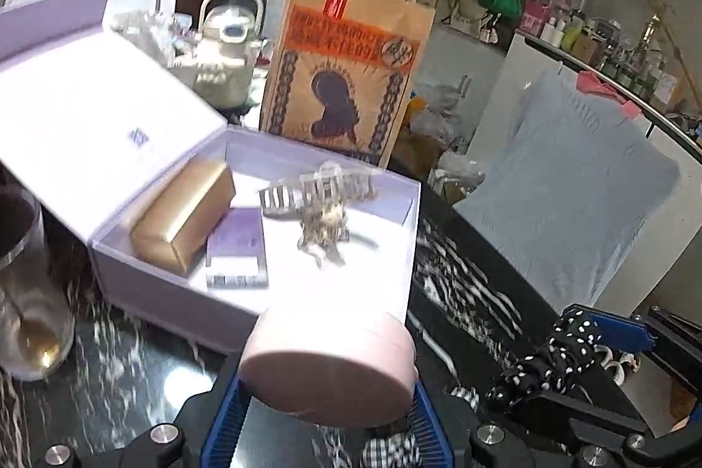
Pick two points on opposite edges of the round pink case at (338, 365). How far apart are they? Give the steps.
Actual span ≈ 4.6 cm
Edge pixels: (239, 365), (413, 365)
Apparent span = 413 − 239 = 174 px
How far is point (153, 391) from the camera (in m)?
0.22
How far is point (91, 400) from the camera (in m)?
0.20
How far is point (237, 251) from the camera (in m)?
0.30
